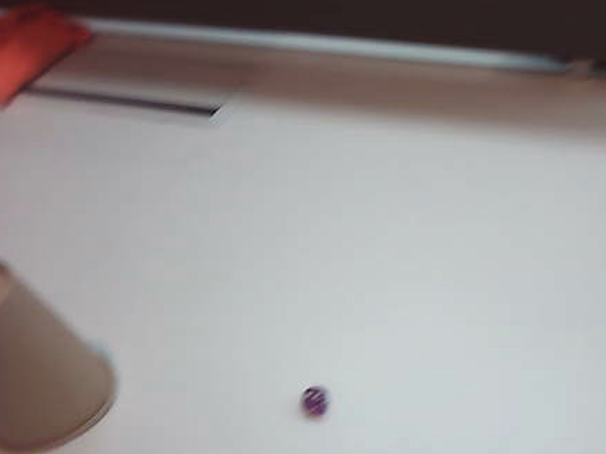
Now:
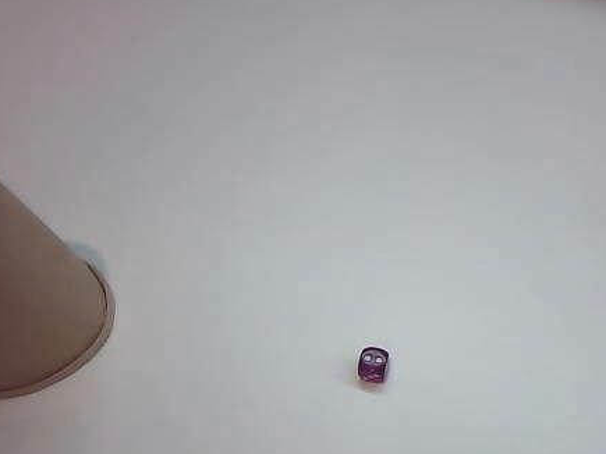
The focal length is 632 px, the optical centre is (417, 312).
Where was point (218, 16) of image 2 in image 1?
[200, 171]
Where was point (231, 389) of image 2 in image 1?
[209, 430]
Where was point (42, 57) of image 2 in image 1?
[66, 213]
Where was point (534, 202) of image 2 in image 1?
[441, 276]
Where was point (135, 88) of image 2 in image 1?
[137, 227]
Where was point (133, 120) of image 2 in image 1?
[135, 249]
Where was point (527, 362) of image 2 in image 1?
[436, 389]
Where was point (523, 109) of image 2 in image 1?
[432, 212]
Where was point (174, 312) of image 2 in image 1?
[165, 380]
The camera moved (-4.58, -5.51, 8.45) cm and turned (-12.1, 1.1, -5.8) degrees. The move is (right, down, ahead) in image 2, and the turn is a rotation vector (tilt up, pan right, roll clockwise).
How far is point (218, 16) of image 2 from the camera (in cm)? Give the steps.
Same point in image 1: (200, 171)
Lens distortion: small
With the camera's turn undone = (200, 171) rotated by (12.1, -1.1, 5.8) degrees = (193, -4)
Disparity in x = 193 - 218 = -25 px
Pixels from centre = 193 - 417 = -224 px
Depth = (focal length × move right - pixels from centre × move ahead) / disparity = (632 × (-4.58) - (-224) × 8.45) / (-25) = (-2894.56 - (-1892.8)) / (-25) = -1001.76 / (-25) = 40.1 cm
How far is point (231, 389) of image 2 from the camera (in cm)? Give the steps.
Same point in image 1: (209, 430)
Lens distortion: small
With the camera's turn undone = (209, 430) rotated by (12.1, -1.1, 5.8) degrees = (194, 274)
Disparity in y = 274 - 389 = -115 px
Pixels from centre = 274 - 312 = -38 px
Depth = (focal length × move down - pixels from centre × move ahead) / disparity = (632 × (-5.51) - (-38) × 8.45) / (-115) = (-3482.32 - (-321.1)) / (-115) = -3161.22 / (-115) = 27.5 cm
